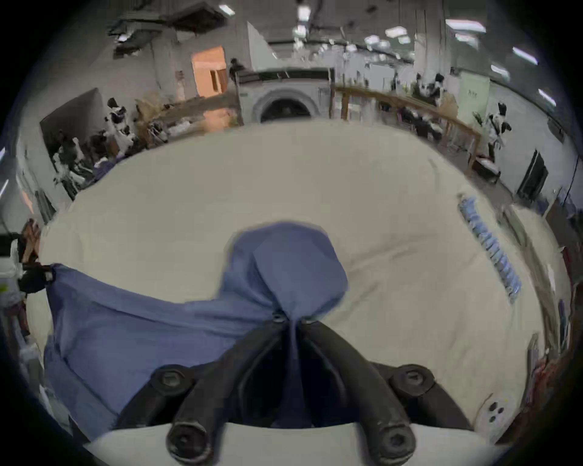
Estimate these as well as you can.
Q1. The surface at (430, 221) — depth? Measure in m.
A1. approximately 0.243 metres

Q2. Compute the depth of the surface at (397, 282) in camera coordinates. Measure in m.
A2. approximately 0.180 metres

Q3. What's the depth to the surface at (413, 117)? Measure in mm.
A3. approximately 2710 millimetres

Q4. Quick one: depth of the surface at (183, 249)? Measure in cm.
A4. approximately 22.1 centimetres

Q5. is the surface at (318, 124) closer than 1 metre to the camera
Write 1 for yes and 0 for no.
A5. 1

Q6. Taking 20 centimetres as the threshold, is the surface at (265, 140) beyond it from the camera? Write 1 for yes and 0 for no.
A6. 1

